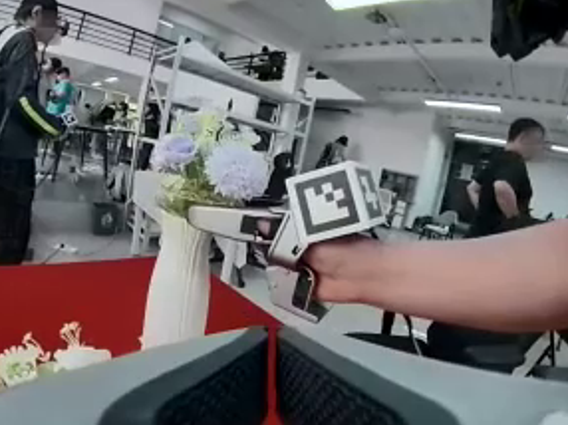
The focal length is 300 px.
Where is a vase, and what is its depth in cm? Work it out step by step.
Pixel: (175, 312)
Edge pixels: (151, 279), (206, 287)
Size in the image = sqrt((206 - 151)^2 + (287 - 279)^2) = 56 px
Real size: about 7.8 cm
Depth = focal length * real size / size in the image = 300 * 7.8 / 56 = 41.8 cm
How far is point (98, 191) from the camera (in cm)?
314.8
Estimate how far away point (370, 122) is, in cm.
495.5
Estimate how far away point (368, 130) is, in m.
4.981
